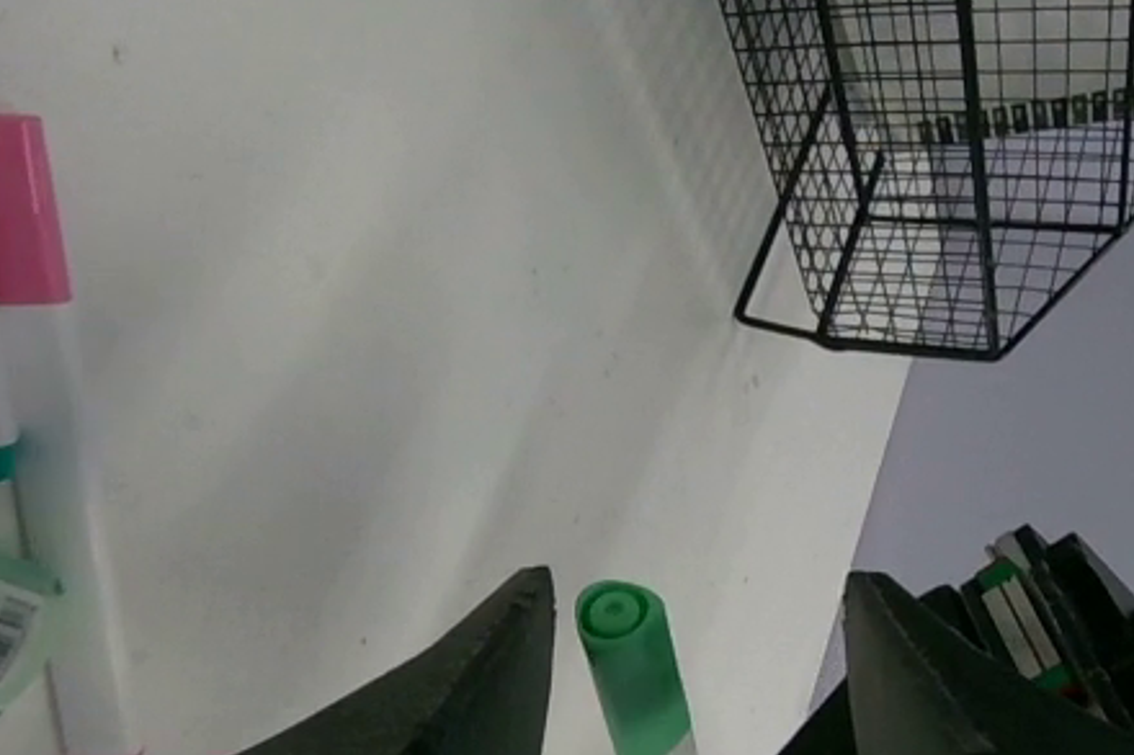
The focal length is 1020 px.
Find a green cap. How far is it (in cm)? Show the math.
Location: (619, 614)
Edge pixels: (596, 682), (676, 662)
Apparent span = √((676 - 596)² + (682 - 662)²) = 82 px
True span ≈ 1.1 cm
Depth = focal length × true span / apparent span = 1020 × 1.1 / 82 = 13.7 cm
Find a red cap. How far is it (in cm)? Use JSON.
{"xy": [16, 215], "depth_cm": 16.5}
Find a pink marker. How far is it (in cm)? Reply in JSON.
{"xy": [57, 477], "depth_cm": 17.7}
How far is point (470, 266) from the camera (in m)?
0.28
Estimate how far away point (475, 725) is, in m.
0.09
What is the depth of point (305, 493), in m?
0.24
